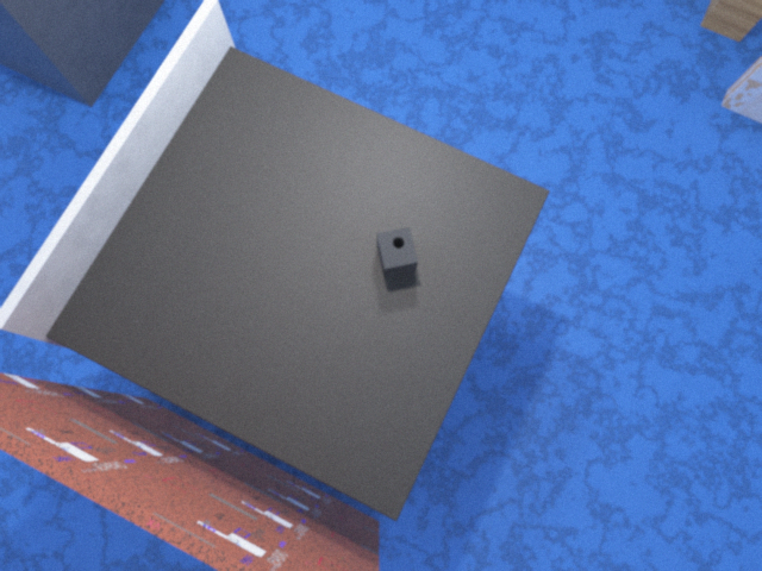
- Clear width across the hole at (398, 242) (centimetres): 2.1
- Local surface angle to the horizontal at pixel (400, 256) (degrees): 0
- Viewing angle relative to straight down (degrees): 14
